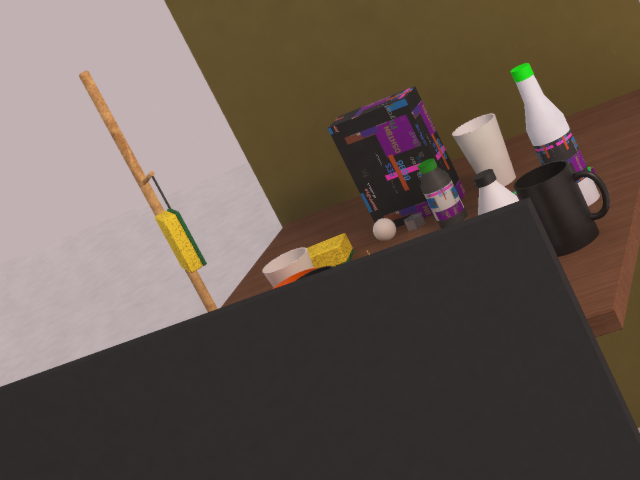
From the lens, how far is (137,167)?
2030mm

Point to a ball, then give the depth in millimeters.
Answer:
[384,229], 2389 millimeters

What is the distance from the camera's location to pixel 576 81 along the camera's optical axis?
2568 millimetres

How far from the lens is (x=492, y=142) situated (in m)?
2.356

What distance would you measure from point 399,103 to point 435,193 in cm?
17.3

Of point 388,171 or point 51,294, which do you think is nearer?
point 388,171

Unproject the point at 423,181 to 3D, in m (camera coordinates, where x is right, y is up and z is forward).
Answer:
(0.172, 0.097, 2.308)

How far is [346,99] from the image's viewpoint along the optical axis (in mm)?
2713

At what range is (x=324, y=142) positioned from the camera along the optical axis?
9.068 feet

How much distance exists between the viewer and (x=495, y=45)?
258.5 centimetres

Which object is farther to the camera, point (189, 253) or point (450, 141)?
point (450, 141)

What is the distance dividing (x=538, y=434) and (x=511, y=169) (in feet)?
2.814

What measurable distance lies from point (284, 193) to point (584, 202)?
3.253 feet

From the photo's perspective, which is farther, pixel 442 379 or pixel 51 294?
pixel 51 294

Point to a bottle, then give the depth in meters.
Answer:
[441,194], 2.299 meters

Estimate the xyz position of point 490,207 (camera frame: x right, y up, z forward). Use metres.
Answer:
(0.231, 0.044, 1.886)

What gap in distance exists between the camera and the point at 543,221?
1939 mm

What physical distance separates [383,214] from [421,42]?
0.375m

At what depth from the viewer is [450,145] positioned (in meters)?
2.690
